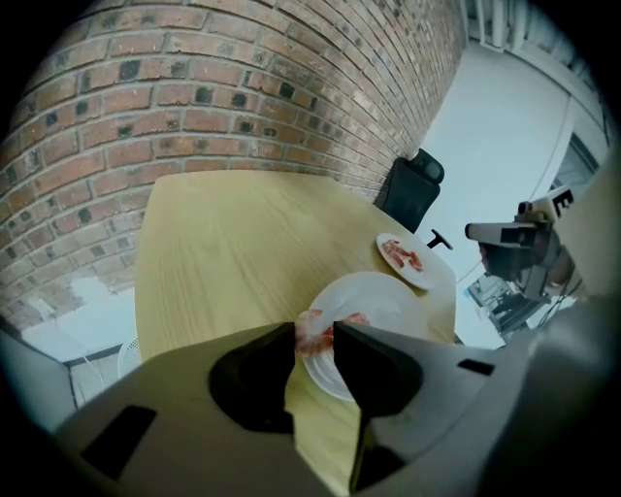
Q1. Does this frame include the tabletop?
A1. Yes.

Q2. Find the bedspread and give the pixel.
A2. This photo doesn't show any bedspread.

